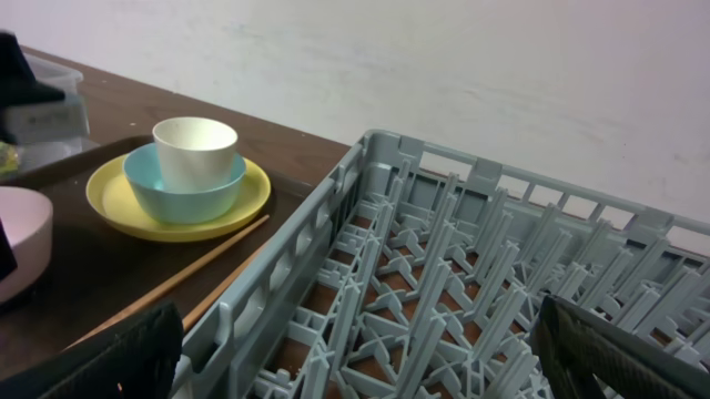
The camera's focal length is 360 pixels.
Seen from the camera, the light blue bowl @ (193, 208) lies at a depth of 34.9 centimetres.
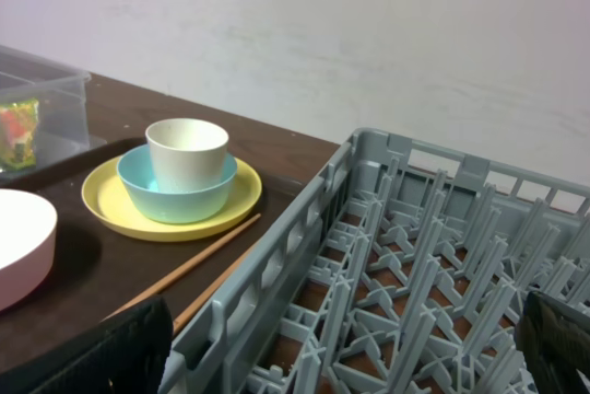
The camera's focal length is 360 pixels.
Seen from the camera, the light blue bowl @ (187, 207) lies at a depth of 35.0 centimetres.
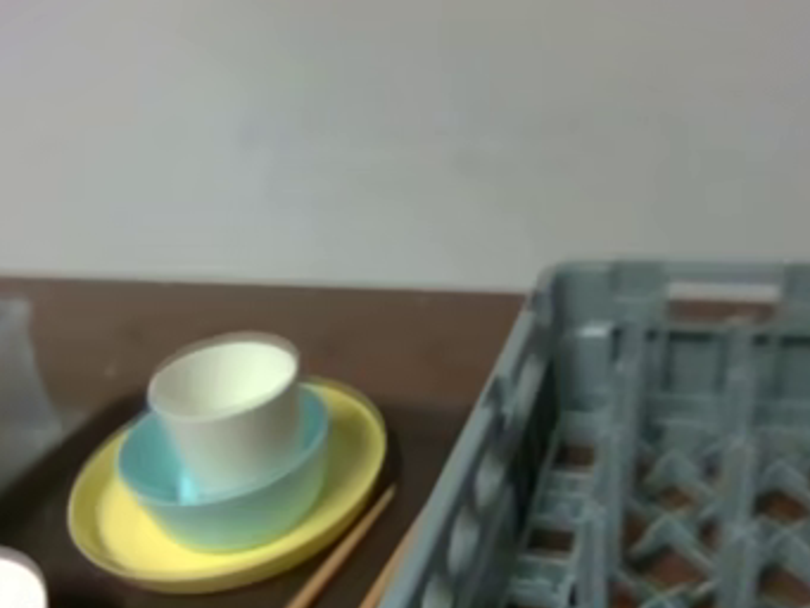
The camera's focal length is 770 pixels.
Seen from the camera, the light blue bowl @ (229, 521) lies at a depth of 39.5 centimetres.
